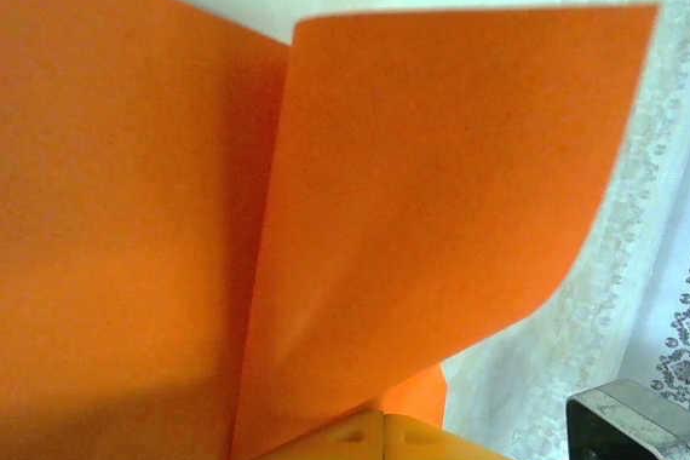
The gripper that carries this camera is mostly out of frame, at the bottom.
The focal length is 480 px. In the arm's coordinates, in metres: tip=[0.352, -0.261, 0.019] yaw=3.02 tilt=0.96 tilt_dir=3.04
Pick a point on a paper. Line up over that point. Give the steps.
Paper: at (424, 176)
Going straight down, the gripper lands at: (358, 424)
Offset right in the image ≈ -0.002 m
Offset up in the image ≈ 0.054 m
Image right, in the arm's axes = (cos(yaw), sin(yaw)) = (cos(3.02), sin(3.02)) = (-0.993, 0.121)
Image up, in the arm's axes = (-sin(yaw), cos(yaw)) = (-0.121, -0.993)
Move = offset right * image right + offset up * image up = -0.002 * (-0.993, 0.121) + 0.054 * (-0.121, -0.993) = (-0.005, -0.054) m
Target = tip + move = (0.352, -0.261) + (-0.005, -0.054) = (0.347, -0.315) m
Length of the move = sqrt((-0.005)^2 + (-0.054)^2) = 0.054 m
Already lined up (within 0.02 m)? 0.054 >= 0.02, so no
